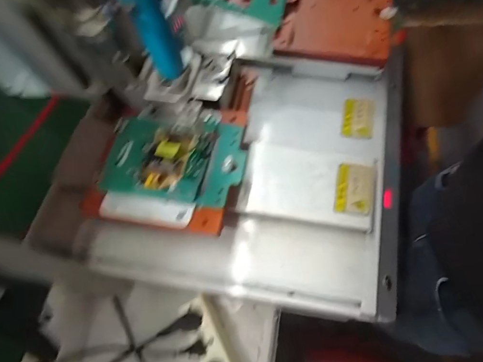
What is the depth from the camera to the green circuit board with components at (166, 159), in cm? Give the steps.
Edge pixels: (106, 159), (209, 159)
Actual span across the line of sight ~ 14.8 cm
Span in the image = 209 - 106 = 103 px
Focal length ~ 320 px
Depth = focal length * actual span / span in the image = 320 * 14.8 / 103 = 46.0 cm
